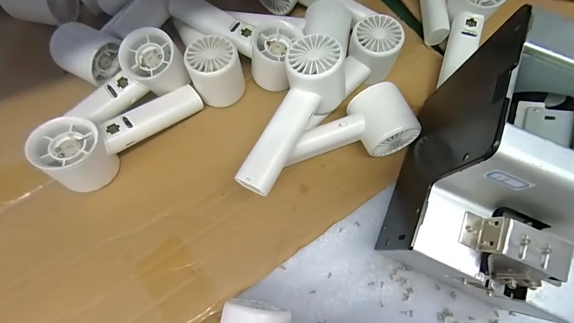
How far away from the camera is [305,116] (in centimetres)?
26.3

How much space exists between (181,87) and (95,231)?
16.9cm

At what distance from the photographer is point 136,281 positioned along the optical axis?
0.252 meters

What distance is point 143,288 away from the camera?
0.818 ft

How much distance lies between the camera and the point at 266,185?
0.792 ft

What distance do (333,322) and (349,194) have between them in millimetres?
118

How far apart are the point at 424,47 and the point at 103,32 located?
0.387 meters

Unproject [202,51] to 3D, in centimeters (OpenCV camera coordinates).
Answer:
(-8.7, -11.4, 29.2)

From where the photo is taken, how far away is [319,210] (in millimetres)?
277

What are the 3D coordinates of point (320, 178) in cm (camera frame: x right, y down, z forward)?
(3.5, 1.8, 29.6)

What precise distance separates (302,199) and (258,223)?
0.050 metres

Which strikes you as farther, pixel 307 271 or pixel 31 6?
pixel 31 6

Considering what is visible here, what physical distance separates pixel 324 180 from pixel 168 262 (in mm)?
170

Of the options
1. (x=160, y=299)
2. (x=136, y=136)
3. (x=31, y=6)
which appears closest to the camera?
(x=160, y=299)

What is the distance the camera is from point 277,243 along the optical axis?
0.869 feet

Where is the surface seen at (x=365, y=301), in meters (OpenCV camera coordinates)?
(0.072, 0.129, 0.259)

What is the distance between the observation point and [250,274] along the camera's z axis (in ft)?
0.838

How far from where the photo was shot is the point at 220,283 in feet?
0.829

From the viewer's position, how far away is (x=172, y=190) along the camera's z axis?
29.5 centimetres

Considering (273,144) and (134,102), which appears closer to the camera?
(273,144)

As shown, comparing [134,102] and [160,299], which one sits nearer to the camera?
[160,299]

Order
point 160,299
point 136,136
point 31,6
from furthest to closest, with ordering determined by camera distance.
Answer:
1. point 31,6
2. point 136,136
3. point 160,299

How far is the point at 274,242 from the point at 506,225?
0.180 metres
